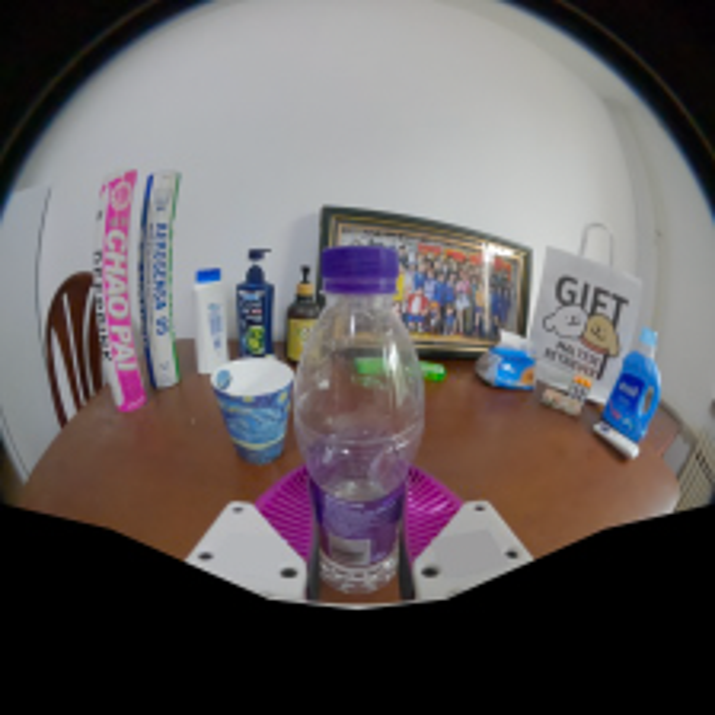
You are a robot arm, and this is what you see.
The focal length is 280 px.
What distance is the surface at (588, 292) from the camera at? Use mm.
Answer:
490mm.
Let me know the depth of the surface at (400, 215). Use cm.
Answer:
58.8cm.
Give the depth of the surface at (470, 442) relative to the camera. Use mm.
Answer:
387mm.
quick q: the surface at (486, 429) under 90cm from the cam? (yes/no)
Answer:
Yes.
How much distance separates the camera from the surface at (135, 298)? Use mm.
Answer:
594mm.
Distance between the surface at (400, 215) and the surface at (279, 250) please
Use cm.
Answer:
30.4cm.
